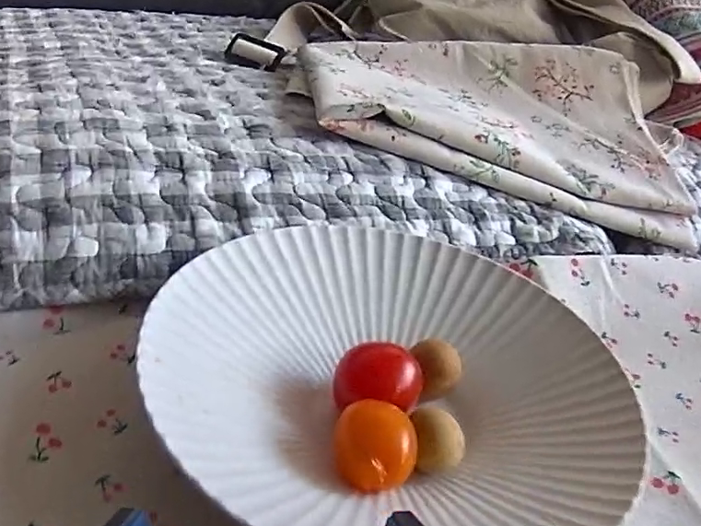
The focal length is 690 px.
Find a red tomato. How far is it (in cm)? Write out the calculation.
Position in the image: (375, 369)
Endpoints: (335, 374), (423, 378)
Size in the image = sqrt((423 - 335)**2 + (378 - 374)**2) = 88 px
Real size ~ 3.7 cm
Depth = focal length * real size / size in the image = 690 * 3.7 / 88 = 29.0 cm
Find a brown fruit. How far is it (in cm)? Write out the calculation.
Position in the image: (441, 365)
Endpoints: (431, 338), (444, 394)
Size in the image = sqrt((444 - 431)**2 + (394 - 338)**2) = 57 px
Real size ~ 2.6 cm
Depth = focal length * real size / size in the image = 690 * 2.6 / 57 = 31.5 cm
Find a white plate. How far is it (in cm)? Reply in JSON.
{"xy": [247, 332], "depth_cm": 30.6}
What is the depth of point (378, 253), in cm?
35.2
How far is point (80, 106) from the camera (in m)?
0.39
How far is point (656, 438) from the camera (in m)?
0.32
